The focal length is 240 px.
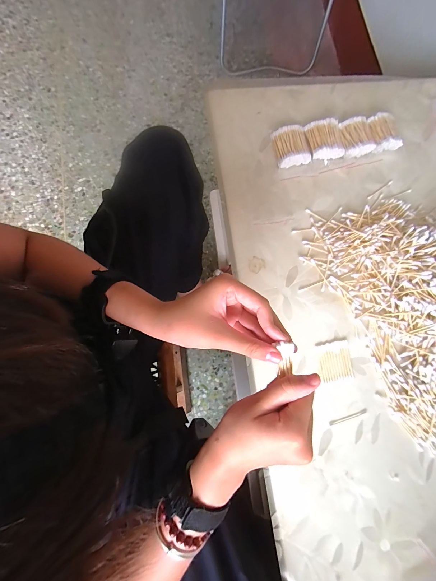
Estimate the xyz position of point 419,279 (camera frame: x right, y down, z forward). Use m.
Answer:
(0.339, -0.018, 0.412)

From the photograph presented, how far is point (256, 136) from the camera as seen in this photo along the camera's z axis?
0.491 meters

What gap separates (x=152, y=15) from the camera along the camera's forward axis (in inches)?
42.47

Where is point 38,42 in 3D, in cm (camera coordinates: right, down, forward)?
(-75.0, -103.7, 102.4)

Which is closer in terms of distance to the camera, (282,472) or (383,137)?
(282,472)

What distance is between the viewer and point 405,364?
414 mm

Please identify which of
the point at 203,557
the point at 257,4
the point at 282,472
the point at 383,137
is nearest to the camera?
the point at 203,557

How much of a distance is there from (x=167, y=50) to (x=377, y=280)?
1.265 m

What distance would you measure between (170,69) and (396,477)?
143.6 centimetres

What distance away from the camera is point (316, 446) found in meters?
0.392

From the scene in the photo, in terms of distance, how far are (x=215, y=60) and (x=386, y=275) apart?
115.8 cm

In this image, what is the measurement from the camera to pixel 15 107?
37.12 inches

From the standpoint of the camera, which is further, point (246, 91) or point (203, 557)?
point (246, 91)

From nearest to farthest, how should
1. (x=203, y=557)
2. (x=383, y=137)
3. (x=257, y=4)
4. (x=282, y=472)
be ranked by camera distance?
(x=203, y=557)
(x=282, y=472)
(x=383, y=137)
(x=257, y=4)

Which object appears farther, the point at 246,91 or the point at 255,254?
the point at 246,91

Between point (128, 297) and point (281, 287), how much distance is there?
11.27 inches

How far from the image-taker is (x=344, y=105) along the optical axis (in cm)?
52.5

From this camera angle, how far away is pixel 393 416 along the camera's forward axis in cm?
40.3

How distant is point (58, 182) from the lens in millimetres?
874

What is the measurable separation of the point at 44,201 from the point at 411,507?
1214 mm

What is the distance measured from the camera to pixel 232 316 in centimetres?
23.6

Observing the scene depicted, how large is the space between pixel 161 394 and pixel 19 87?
1304 millimetres

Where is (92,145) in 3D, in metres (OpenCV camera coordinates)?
(-0.473, -0.547, 0.924)
